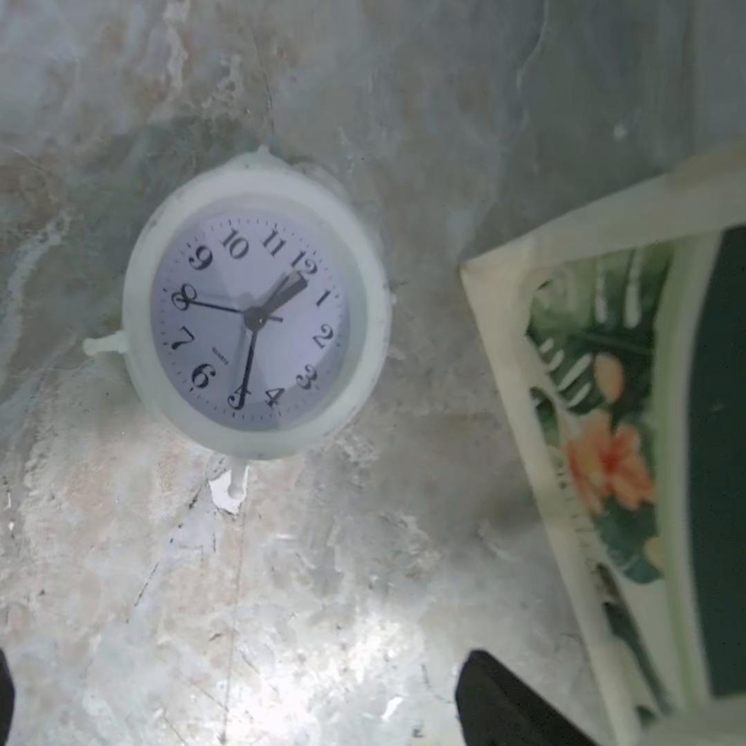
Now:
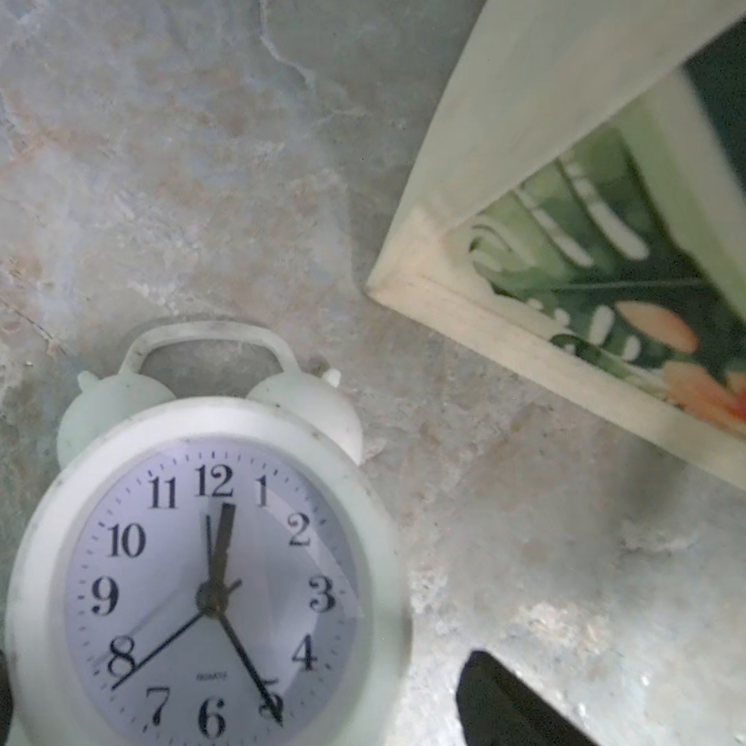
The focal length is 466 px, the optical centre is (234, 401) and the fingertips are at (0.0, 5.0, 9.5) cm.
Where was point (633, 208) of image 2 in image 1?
[649, 294]
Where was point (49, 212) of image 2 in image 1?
[325, 37]
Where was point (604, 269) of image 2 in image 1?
[608, 326]
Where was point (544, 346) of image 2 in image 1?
[524, 389]
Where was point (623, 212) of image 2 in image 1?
[643, 294]
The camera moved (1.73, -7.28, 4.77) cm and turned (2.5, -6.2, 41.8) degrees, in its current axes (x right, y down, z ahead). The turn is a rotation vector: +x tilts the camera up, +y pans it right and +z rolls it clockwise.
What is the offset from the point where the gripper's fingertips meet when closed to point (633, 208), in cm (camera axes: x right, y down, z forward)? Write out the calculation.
Same point in image 1: (649, 294)
Lens distortion: small
Without the rotation = (649, 294) rotated by (-2.5, 6.2, -41.8) degrees = (543, 21)
Disparity in y = 21 - 208 = -187 px
Pixels from centre = 21 - 401 = -380 px
Depth = (focal length × move down - pixels from centre × move ahead) / disparity = (466 × (-7.28) - (-380) × 4.77) / (-187) = (-3392.48 - (-1812.6)) / (-187) = -1579.88 / (-187) = 8.4 cm
Right of the camera ≈ 7.3 cm
Down from the camera ≈ -3.3 cm
From the fingertips = (right, down, depth) - fingertips = (7.3, -3.3, 8.4) - (0.0, 5.0, 9.5) = (7.3, -8.3, -1.1) cm
Would closing now pinch that exact spot? no
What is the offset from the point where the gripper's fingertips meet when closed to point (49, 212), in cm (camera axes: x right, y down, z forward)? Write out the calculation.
Same point in image 1: (325, 37)
Lens distortion: small
Without the rotation = (325, 37) rotated by (-2.5, 6.2, -41.8) degrees = (118, 82)
Disparity in y = 82 - 212 = -130 px
Pixels from centre = 82 - 401 = -319 px
Depth = (focal length × move down - pixels from centre × move ahead) / disparity = (466 × (-7.28) - (-319) × 4.77) / (-130) = (-3392.48 - (-1521.63)) / (-130) = -1870.85 / (-130) = 14.4 cm
Right of the camera ≈ -5.7 cm
Down from the camera ≈ -5.5 cm
From the fingertips = (right, down, depth) - fingertips = (-5.7, -5.5, 14.4) - (0.0, 5.0, 9.5) = (-5.7, -10.5, 4.9) cm
Would closing now pinch that exact spot? no
